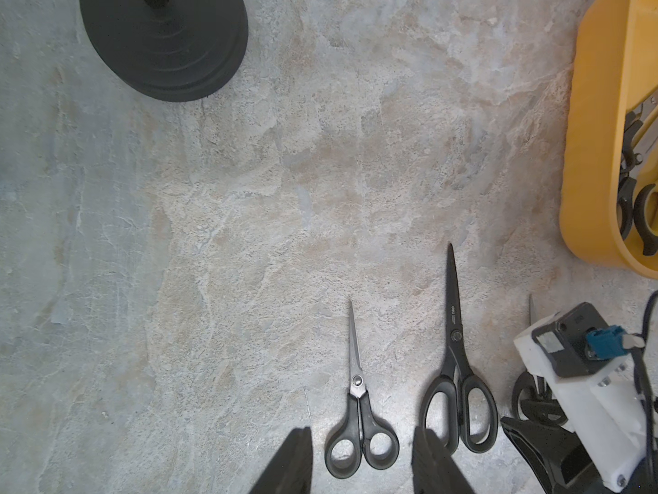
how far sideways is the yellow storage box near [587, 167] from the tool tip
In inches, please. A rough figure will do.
right 7 in
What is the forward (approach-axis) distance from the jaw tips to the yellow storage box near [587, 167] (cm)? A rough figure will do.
approx. 18 cm
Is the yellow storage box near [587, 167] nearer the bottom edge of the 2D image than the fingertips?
no
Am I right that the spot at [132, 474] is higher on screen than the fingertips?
no
